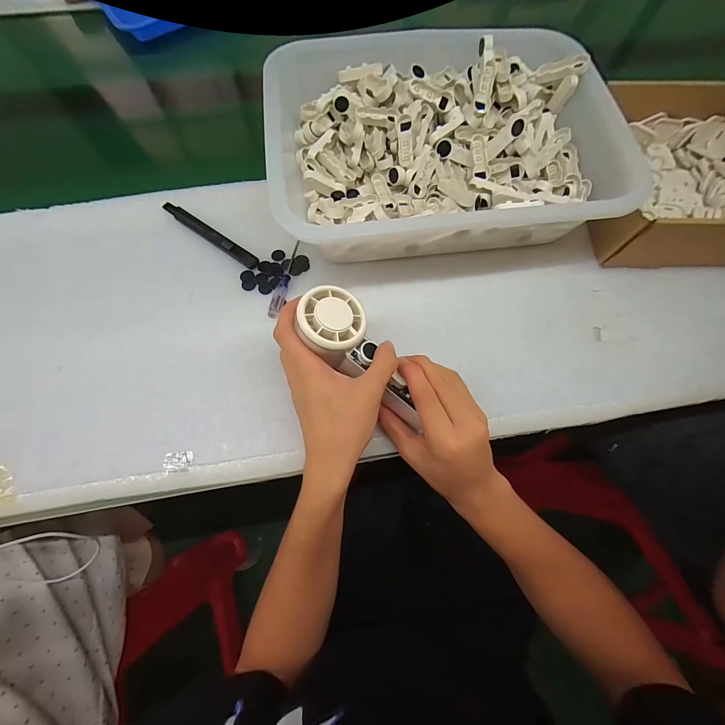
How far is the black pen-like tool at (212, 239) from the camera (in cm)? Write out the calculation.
Edges: (165, 203), (257, 267)
Actual size parallel to the image plane: about 12.6 cm
Size in the image = sqrt((257 - 165)^2 + (267 - 203)^2) = 112 px
Focal length: about 330 px
Depth = focal length * actual size / size in the image = 330 * 12.6 / 112 = 37.1 cm
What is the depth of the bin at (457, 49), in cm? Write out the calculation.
Edges: (265, 165), (632, 131)
Actual size parallel to the image plane: about 41.3 cm
Size in the image = sqrt((632 - 265)^2 + (165 - 131)^2) = 369 px
Depth = focal length * actual size / size in the image = 330 * 41.3 / 369 = 36.9 cm
